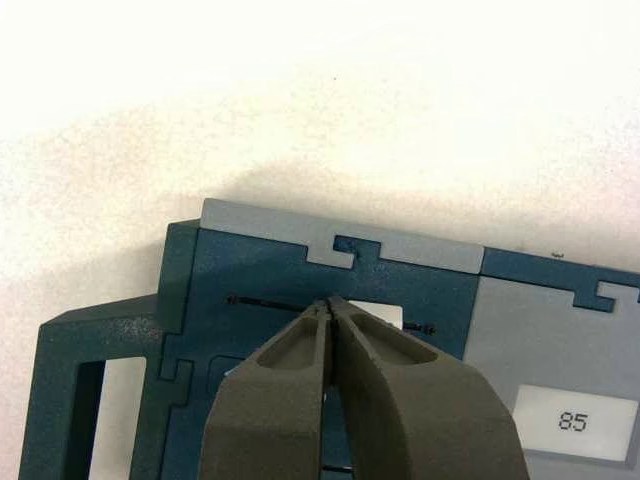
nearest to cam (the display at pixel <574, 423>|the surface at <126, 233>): display at pixel <574, 423>
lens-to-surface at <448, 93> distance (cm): 24
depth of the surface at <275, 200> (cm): 23
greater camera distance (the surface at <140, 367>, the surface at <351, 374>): surface at <140, 367>
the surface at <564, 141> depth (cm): 25
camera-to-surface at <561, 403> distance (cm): 16
